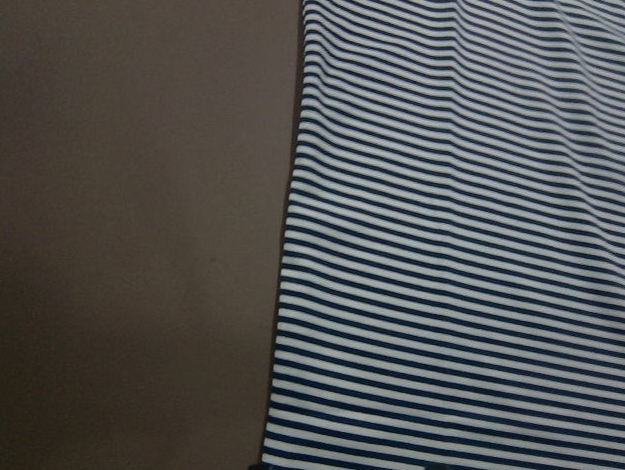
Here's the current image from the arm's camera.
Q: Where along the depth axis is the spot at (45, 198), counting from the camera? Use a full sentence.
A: The range from the camera to the spot at (45, 198) is 8.1 inches.
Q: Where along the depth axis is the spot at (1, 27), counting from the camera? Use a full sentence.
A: The range from the camera to the spot at (1, 27) is 8.5 inches.
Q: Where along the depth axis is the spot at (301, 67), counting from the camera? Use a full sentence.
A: The range from the camera to the spot at (301, 67) is 9.6 inches.
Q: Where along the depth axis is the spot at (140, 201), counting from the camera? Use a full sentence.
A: The range from the camera to the spot at (140, 201) is 8.4 inches.
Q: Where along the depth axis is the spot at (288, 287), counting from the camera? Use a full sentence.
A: The range from the camera to the spot at (288, 287) is 8.6 inches.
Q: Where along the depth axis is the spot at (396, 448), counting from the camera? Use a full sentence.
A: The range from the camera to the spot at (396, 448) is 8.5 inches.
